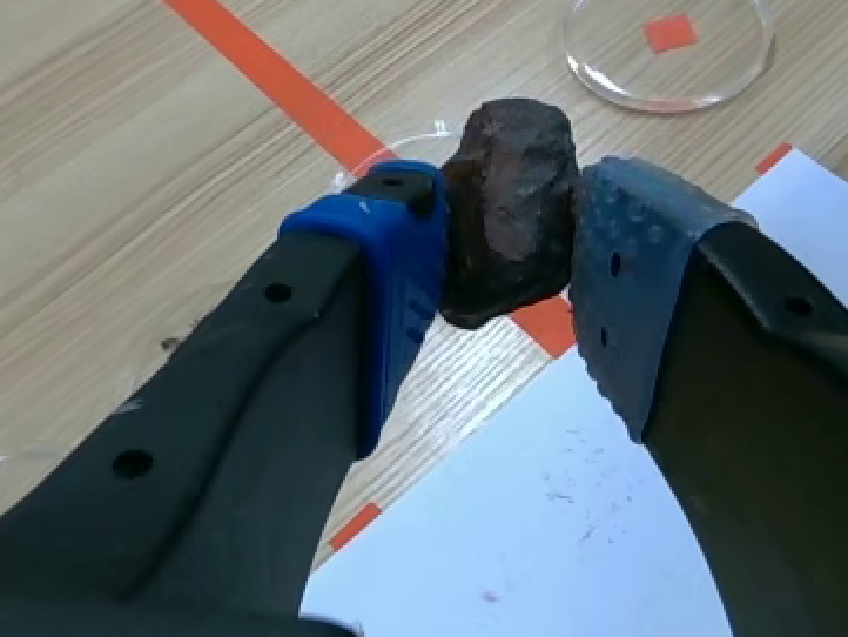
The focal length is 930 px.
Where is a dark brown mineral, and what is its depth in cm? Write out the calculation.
Position in the image: (508, 177)
Edges: (508, 312), (512, 100)
Size in pixels = √((512 - 508)² + (312 - 100)²) = 212 px
Real size ≈ 3.2 cm
Depth = focal length · real size / size in pixels = 930 · 3.2 / 212 = 14.0 cm
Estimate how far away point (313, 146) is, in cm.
41.1
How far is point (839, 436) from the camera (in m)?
0.085
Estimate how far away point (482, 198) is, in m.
0.133
